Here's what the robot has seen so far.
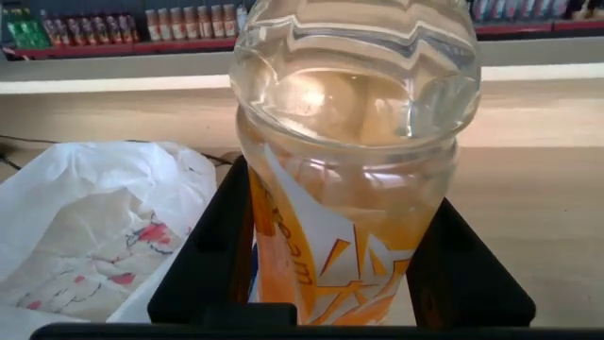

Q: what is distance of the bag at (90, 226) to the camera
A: The camera is 42.9 centimetres from the bag at (90, 226).
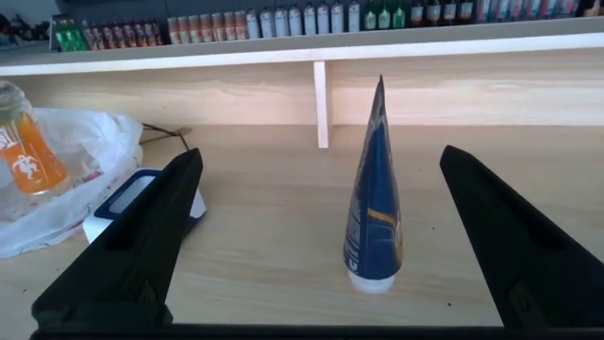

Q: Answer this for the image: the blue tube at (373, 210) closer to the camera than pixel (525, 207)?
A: no
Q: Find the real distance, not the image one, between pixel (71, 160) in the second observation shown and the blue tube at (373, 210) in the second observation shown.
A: About 61.2 centimetres.
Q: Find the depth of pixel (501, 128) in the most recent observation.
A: 54.6 centimetres from the camera.
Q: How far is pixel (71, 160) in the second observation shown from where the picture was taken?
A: Close to 58.8 centimetres.
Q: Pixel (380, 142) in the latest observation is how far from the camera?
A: It's about 19.8 centimetres away.
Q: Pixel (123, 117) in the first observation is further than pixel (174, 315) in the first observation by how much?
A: It's 53.0 centimetres deeper.
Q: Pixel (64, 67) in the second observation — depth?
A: Roughly 58.4 centimetres from the viewpoint.
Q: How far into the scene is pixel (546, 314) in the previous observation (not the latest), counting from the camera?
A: Estimated at 30.0 centimetres.
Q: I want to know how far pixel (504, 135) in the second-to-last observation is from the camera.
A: Roughly 53.0 centimetres.
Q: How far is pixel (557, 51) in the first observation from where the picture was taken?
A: It's 42.1 centimetres away.
